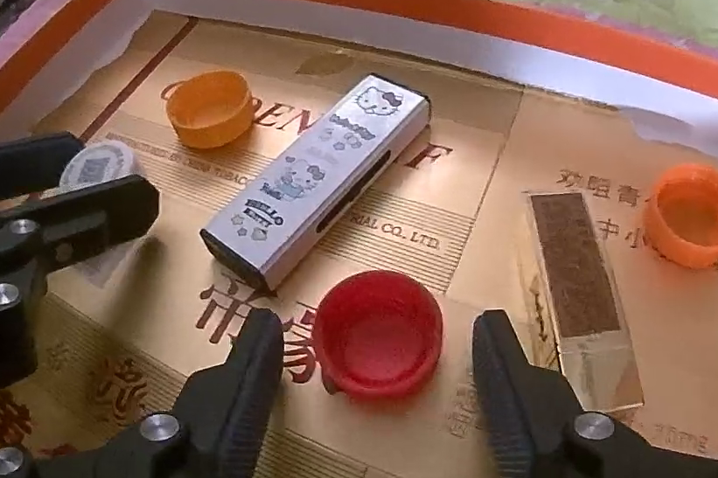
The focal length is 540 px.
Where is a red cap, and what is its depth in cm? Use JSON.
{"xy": [379, 328], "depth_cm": 12.8}
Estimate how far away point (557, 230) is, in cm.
12.6
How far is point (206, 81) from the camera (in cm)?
18.3
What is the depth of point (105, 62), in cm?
21.7
